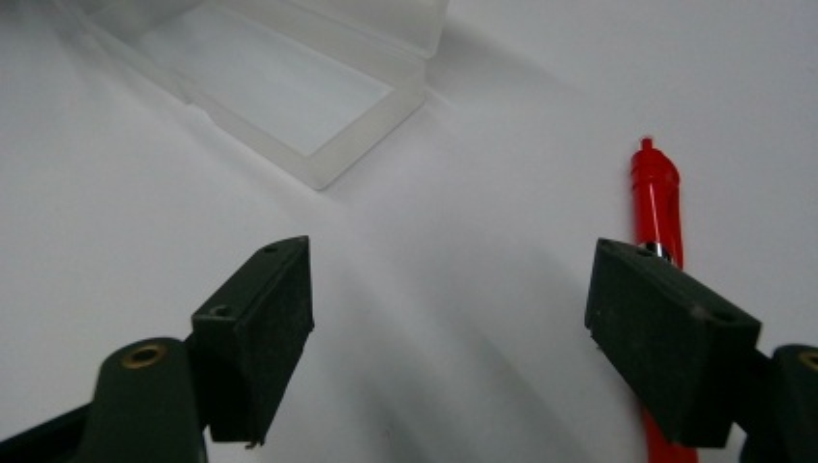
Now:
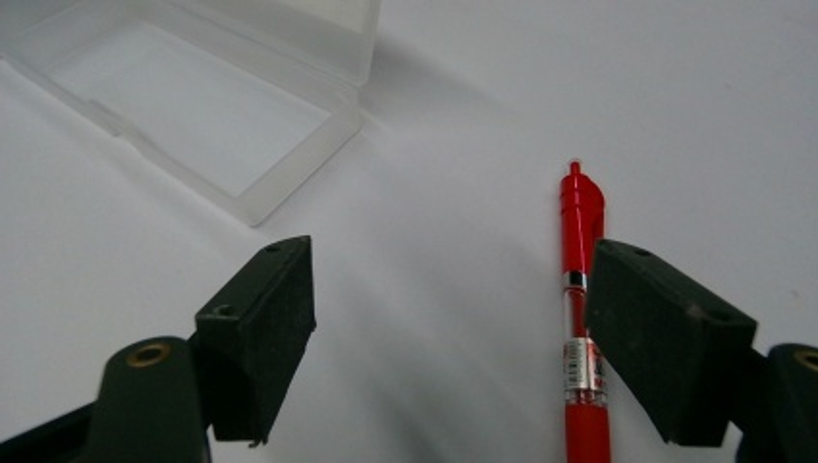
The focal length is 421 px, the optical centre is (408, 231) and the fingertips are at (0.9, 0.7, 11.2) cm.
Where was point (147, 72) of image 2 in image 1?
[219, 46]
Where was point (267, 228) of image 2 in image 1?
[332, 192]
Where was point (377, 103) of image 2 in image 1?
[441, 80]
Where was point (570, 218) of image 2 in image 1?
[642, 193]
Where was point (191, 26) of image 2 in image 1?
[260, 5]
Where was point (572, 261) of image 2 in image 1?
[646, 233]
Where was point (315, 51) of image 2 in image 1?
[385, 24]
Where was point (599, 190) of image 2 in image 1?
[673, 165]
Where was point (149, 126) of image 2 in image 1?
[220, 94]
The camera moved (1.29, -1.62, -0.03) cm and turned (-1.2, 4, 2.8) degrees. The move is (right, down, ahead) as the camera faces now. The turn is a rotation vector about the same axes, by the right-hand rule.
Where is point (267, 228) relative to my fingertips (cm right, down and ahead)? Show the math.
Same point in image 1: (332, 192)
Lens distortion: small
Without the rotation = (332, 192) rotated by (1.2, -4, -2.8) degrees = (299, 187)
Disparity in y = 187 − 228 = -41 px
Pixels from centre = 187 − 231 = -44 px
Depth = (focal length × move down − pixels from centre × move ahead) ÷ disparity = (421 × (-1.62) − (-44) × (-0.03)) ÷ (-41) = (-682.02 − 1.32) ÷ (-41) = -683.34 ÷ (-41) = 16.7 cm
Right of the camera = (x − centre x) × depth ÷ focal length = (267 − 408) × 16.7 ÷ 421 = -5.6 cm
Down from the camera = (y − centre y) × depth ÷ focal length = (228 − 231) × 16.7 ÷ 421 = -0.1 cm
Offset = (right, down, depth) − fingertips = (-5.6, -0.1, 16.7) − (0.9, 0.7, 11.2) = (-6.5, -0.8, 5.5) cm
Is that point where the fingertips would close? no
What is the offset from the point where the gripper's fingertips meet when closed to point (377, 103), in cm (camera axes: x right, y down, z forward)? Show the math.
Same point in image 1: (441, 80)
Lens distortion: small
Without the rotation = (441, 80) rotated by (1.2, -4, -2.8) degrees = (404, 70)
Disparity in y = 70 − 103 = -33 px
Pixels from centre = 70 − 231 = -161 px
Depth = (focal length × move down − pixels from centre × move ahead) ÷ disparity = (421 × (-1.62) − (-161) × (-0.03)) ÷ (-33) = (-682.02 − 4.83) ÷ (-33) = -686.85 ÷ (-33) = 20.8 cm
Right of the camera = (x − centre x) × depth ÷ focal length = (377 − 408) × 20.8 ÷ 421 = -1.5 cm
Down from the camera = (y − centre y) × depth ÷ focal length = (103 − 231) × 20.8 ÷ 421 = -6.3 cm
Offset = (right, down, depth) − fingertips = (-1.5, -6.3, 20.8) − (0.9, 0.7, 11.2) = (-2.4, -7.0, 9.6) cm
Is that point where the fingertips would close? no
